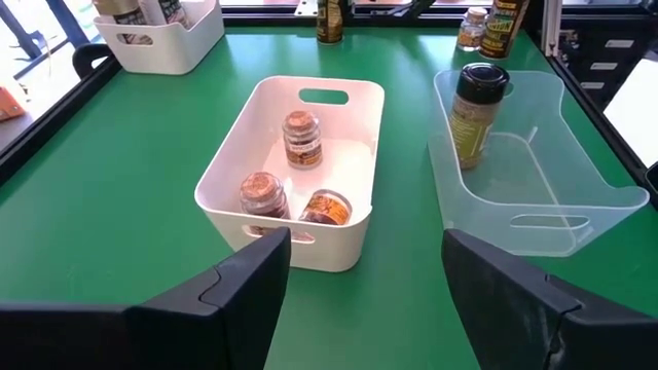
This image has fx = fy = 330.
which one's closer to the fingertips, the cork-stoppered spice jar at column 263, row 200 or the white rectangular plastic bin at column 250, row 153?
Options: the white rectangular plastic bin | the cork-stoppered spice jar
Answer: the cork-stoppered spice jar
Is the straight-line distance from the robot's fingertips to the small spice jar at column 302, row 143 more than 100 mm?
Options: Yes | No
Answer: Yes
